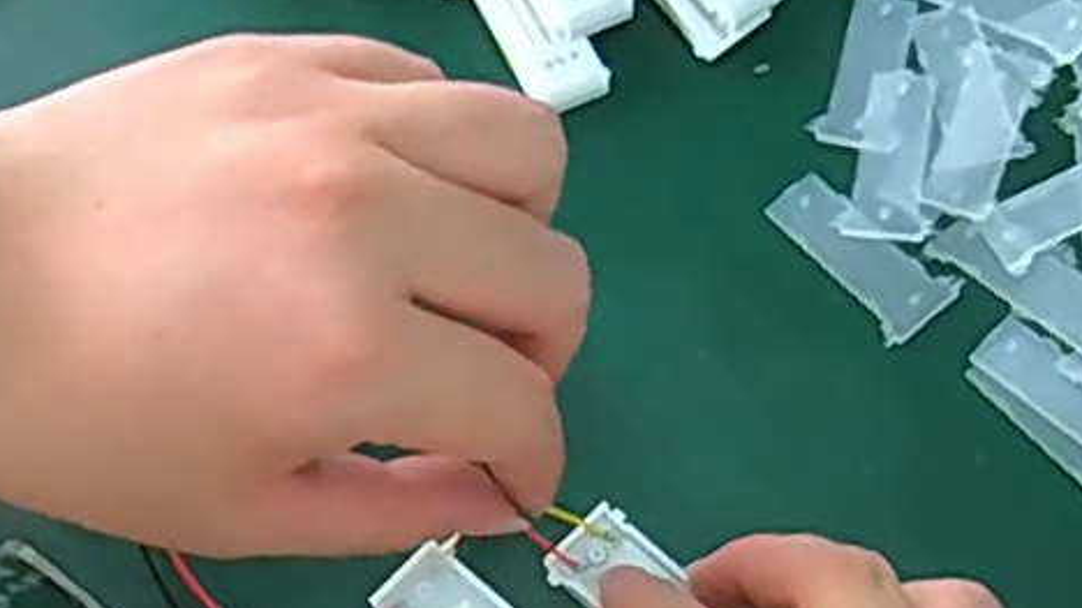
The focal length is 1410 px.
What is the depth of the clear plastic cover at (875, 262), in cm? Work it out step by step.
Edge pixels: (798, 179), (930, 321)
Real span ~ 4.7 cm
Span in the image = sqrt((930 - 798)**2 + (321 - 179)**2) = 194 px
Distance from the camera = focal length * real span / span in the image = 1410 * 4.7 / 194 = 34.2 cm
